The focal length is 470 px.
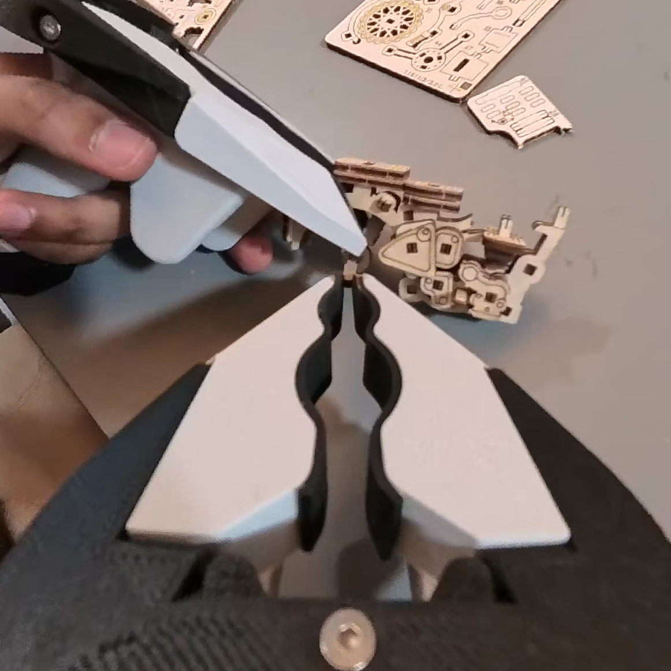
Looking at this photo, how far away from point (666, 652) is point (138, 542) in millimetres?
66

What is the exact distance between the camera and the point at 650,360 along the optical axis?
14.5cm

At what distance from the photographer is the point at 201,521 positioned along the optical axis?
68mm

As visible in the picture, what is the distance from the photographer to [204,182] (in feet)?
0.473

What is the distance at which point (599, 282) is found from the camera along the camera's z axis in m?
0.159

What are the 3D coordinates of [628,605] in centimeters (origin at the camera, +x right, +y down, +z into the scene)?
(3.6, 3.3, 5.7)

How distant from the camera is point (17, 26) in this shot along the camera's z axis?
0.118 m

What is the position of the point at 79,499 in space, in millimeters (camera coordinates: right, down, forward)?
(-37, 24, 71)

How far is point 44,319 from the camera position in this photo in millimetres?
216

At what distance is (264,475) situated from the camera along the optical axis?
73 mm

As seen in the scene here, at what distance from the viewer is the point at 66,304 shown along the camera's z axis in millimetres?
216

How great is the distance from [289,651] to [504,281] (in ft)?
0.378

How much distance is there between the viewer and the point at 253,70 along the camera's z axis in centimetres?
25.0

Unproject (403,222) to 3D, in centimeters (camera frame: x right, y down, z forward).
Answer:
(2.2, -3.6, 14.4)
